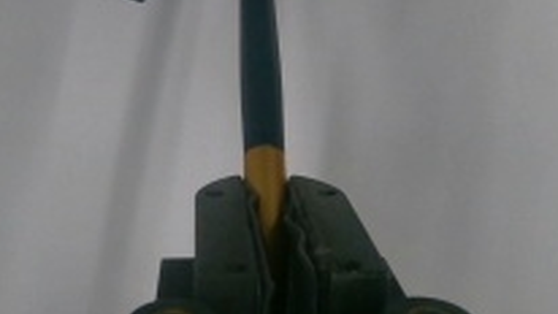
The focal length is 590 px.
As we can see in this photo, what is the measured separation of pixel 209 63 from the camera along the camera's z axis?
0.190 metres

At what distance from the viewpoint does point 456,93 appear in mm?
195

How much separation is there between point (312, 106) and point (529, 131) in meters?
0.069

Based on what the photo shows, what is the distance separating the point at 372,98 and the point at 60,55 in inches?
3.98

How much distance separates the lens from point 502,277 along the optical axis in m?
0.190

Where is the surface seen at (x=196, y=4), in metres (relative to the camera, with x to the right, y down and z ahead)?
(-0.027, -0.049, 0.191)

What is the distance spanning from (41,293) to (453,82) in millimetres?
147

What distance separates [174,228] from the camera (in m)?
0.183

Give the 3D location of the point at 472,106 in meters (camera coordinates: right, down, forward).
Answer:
(0.060, -0.016, 0.195)

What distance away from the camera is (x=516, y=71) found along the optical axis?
0.647ft

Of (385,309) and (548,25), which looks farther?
(548,25)

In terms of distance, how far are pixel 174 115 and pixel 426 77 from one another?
81mm

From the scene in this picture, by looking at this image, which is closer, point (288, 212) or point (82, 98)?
point (288, 212)

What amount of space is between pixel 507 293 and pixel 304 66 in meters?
0.095

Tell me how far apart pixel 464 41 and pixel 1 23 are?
0.150 meters

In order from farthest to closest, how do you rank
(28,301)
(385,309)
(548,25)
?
(548,25)
(28,301)
(385,309)

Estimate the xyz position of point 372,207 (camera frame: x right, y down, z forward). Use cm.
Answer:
(2.9, 1.6, 18.9)

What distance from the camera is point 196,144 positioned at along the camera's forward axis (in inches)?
7.34

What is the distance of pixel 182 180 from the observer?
185mm

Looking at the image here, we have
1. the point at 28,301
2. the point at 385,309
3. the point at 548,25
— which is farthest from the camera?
the point at 548,25

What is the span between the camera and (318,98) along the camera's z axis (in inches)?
7.52

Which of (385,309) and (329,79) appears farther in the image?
(329,79)

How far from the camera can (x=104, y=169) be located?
183 mm
